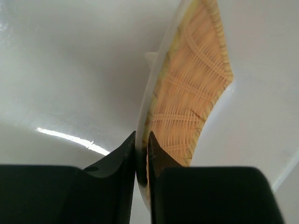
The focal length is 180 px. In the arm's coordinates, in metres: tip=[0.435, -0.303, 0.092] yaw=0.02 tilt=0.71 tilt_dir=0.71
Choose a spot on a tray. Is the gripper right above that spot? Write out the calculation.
Tray: pixel (187, 93)
Where the gripper would land: (107, 104)
Gap right in the picture ≈ 0.066 m
Gap up in the picture ≈ 0.017 m
Picture right, in the arm's axes = (cos(yaw), sin(yaw)) = (cos(0.02), sin(0.02)) = (1.000, 0.020)
Picture up, in the arm's axes = (-sin(yaw), cos(yaw)) = (-0.020, 1.000)
Move = gap right * picture right + gap up * picture up = 0.066 * (1.000, 0.020) + 0.017 * (-0.020, 1.000) = (0.066, 0.018) m
Target = tip + move = (0.435, -0.303) + (0.066, 0.018) = (0.501, -0.285) m
Length of the move = sqrt(0.066^2 + 0.018^2) = 0.068 m
Lined up (within 0.02 m)? 0.068 >= 0.02, so no
